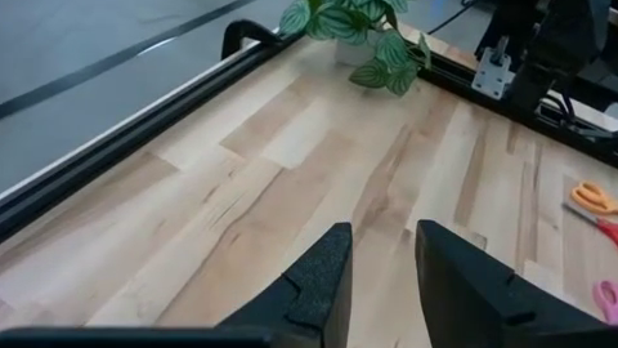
Prompt: What depth does the camera see the spot at (317, 224) at?
Response: 407 millimeters

Prompt: I need the actual distance from the spot at (439, 347) to the spot at (44, 31), not the on-screen one.
Response: 2353 millimeters

Prompt: From the camera, how far is the spot at (439, 347)?
Response: 86 millimeters

Prompt: Which is closer: the spot at (533, 257), the spot at (456, 154)?
Response: The spot at (533, 257)

Prompt: The spot at (44, 31) — depth?
Response: 1976 millimeters

Prompt: Depth reading at the spot at (50, 22)?
Response: 2035 millimeters

